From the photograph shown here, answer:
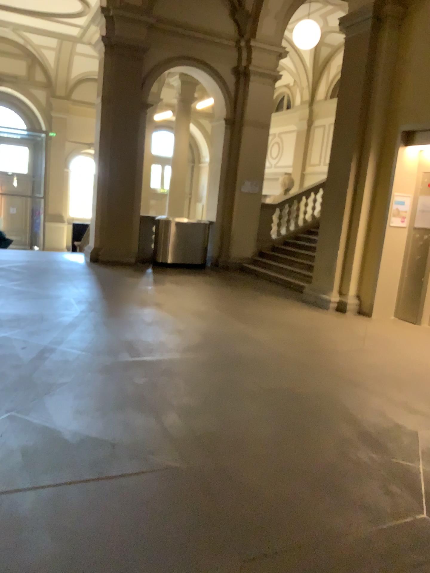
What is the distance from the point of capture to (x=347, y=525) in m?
2.24

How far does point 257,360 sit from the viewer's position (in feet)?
14.7

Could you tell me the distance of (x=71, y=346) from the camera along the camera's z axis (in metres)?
4.32

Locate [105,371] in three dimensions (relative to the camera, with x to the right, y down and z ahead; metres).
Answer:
(-0.88, 0.69, 3.83)

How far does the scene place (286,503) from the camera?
2354 millimetres

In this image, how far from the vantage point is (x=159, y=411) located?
321cm

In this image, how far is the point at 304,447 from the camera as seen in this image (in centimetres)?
292

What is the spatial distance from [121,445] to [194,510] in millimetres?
687

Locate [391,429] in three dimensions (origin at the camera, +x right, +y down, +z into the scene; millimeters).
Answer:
(1200, 989, 3281)

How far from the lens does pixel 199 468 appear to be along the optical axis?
2.59m

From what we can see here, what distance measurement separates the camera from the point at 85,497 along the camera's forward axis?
7.38 feet

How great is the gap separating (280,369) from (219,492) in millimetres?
2000

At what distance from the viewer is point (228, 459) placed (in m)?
2.70

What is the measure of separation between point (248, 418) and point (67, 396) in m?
1.25

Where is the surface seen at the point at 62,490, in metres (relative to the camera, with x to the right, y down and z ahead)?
(-0.73, 0.98, 2.29)

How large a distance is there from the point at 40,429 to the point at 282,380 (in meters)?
1.98
